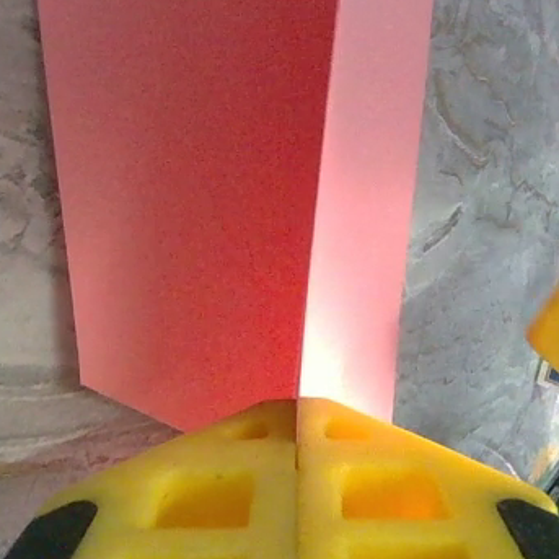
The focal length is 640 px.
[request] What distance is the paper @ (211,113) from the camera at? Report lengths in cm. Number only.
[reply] 7.3
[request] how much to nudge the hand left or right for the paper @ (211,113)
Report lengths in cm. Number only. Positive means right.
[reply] -1.0
